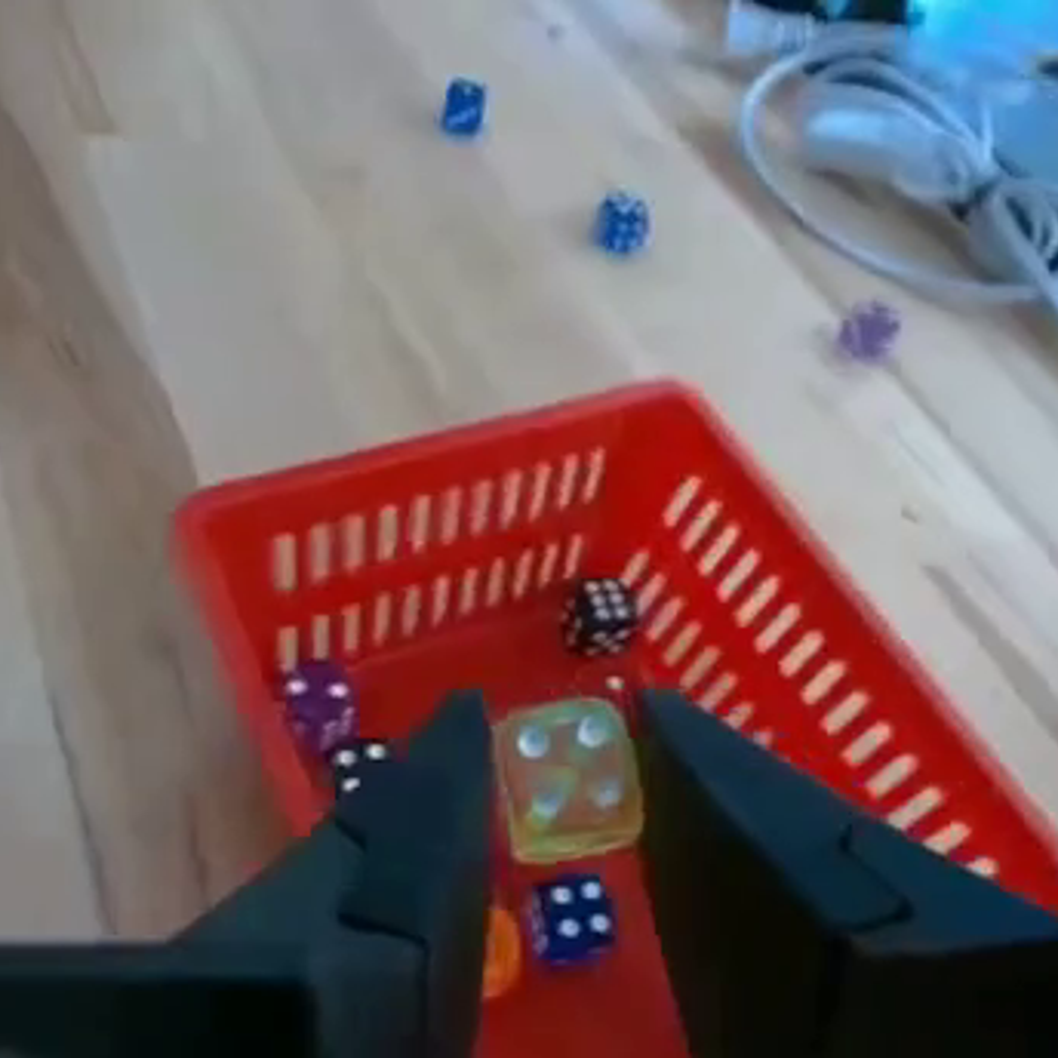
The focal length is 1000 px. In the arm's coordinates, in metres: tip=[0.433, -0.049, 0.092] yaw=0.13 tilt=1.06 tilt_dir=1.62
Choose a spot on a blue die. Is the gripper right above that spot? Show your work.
Blue die: at (570, 911)
Where the gripper would land: (459, 988)
Error right in the image ~ 0.020 m
Error up in the image ~ 0.011 m
Image right, in the arm's axes = (cos(yaw), sin(yaw)) = (cos(0.13), sin(0.13)) = (0.992, 0.130)
Image up, in the arm's axes = (-sin(yaw), cos(yaw)) = (-0.130, 0.992)
Move = error right * image right + error up * image up = 0.020 * (0.992, 0.130) + 0.011 * (-0.130, 0.992) = (0.018, 0.014) m
New position = tip + move = (0.433, -0.049) + (0.018, 0.014) = (0.451, -0.035) m
Distance to move = sqrt(0.018**2 + 0.014**2) = 0.023 m
Lined up (within 0.02 m)? 0.023 >= 0.02, so no
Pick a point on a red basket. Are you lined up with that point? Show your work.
Red basket: at (385, 558)
Where the gripper would land: (459, 988)
Error right in the image ~ -0.020 m
Error up in the image ~ 0.072 m
Image right, in the arm's axes = (cos(yaw), sin(yaw)) = (cos(0.13), sin(0.13)) = (0.992, 0.130)
Image up, in the arm's axes = (-sin(yaw), cos(yaw)) = (-0.130, 0.992)
Move = error right * image right + error up * image up = -0.020 * (0.992, 0.130) + 0.072 * (-0.130, 0.992) = (-0.029, 0.069) m
New position = tip + move = (0.433, -0.049) + (-0.029, 0.069) = (0.404, 0.020) m
Distance to move = sqrt((-0.029)**2 + 0.069**2) = 0.075 m
Lined up (within 0.02 m)? 0.075 >= 0.02, so no
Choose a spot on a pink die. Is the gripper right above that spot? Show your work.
Pink die: at (318, 696)
Where the gripper would land: (459, 988)
Error right in the image ~ -0.031 m
Error up in the image ~ 0.049 m
Image right, in the arm's axes = (cos(yaw), sin(yaw)) = (cos(0.13), sin(0.13)) = (0.992, 0.130)
Image up, in the arm's axes = (-sin(yaw), cos(yaw)) = (-0.130, 0.992)
Move = error right * image right + error up * image up = -0.031 * (0.992, 0.130) + 0.049 * (-0.130, 0.992) = (-0.037, 0.045) m
New position = tip + move = (0.433, -0.049) + (-0.037, 0.045) = (0.396, -0.004) m
Distance to move = sqrt((-0.037)**2 + 0.045**2) = 0.058 m
Lined up (within 0.02 m)? 0.058 >= 0.02, so no
